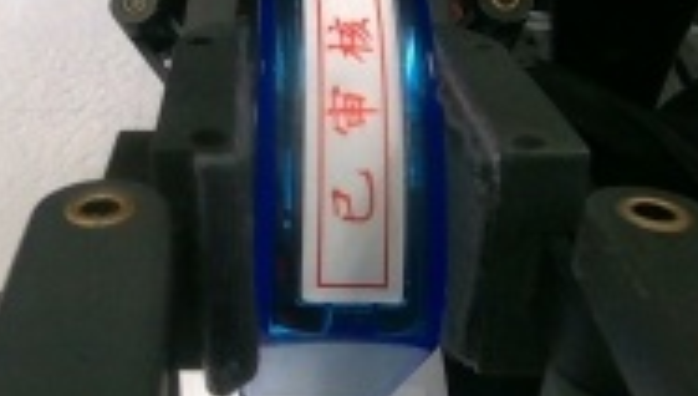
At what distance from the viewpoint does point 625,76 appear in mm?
452

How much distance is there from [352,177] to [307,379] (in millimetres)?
32

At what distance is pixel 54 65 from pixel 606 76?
0.953 ft

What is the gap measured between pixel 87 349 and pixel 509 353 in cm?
5.1

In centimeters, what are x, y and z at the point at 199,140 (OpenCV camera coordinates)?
(-1.6, -0.6, 8.6)

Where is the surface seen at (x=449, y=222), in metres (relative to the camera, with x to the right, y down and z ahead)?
(0.011, 0.003, 0.095)

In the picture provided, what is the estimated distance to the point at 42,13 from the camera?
34.3 centimetres

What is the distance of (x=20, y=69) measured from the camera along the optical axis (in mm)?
321

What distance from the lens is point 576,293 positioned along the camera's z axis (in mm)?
82

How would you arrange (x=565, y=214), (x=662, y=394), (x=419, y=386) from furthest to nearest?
(x=419, y=386) → (x=565, y=214) → (x=662, y=394)

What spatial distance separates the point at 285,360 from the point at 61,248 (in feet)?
0.12

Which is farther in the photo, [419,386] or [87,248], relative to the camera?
[419,386]

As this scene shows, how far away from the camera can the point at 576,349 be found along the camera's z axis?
0.08 m

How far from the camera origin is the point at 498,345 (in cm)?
9.4

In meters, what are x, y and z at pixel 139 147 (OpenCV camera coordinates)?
(-0.025, -0.006, 0.095)

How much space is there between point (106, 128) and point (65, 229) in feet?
0.80

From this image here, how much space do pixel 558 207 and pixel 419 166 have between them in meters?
0.02

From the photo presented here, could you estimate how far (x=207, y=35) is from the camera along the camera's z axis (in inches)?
4.25

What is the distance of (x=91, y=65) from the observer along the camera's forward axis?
0.33 metres

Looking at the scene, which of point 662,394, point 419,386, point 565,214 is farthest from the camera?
point 419,386

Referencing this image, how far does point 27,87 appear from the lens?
1.032ft

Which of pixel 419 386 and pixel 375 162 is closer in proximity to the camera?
pixel 375 162

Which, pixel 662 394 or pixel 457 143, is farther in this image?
pixel 457 143
